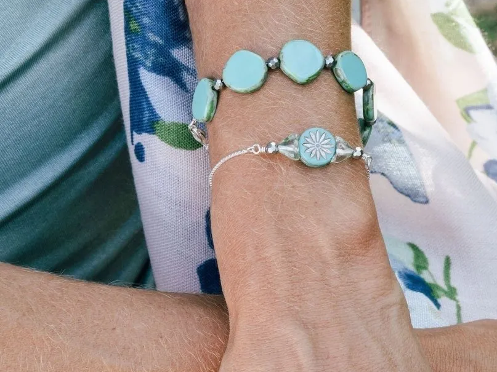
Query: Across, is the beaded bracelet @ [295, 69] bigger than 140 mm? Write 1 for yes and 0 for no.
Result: 0
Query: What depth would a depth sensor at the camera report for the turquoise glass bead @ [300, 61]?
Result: Roughly 418 mm.
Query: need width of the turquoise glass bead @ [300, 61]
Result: Best guess: 15 mm.
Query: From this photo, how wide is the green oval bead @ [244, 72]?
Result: 15 mm wide.
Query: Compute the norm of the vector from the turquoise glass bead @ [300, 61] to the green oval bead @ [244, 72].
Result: The distance is about 19 mm.
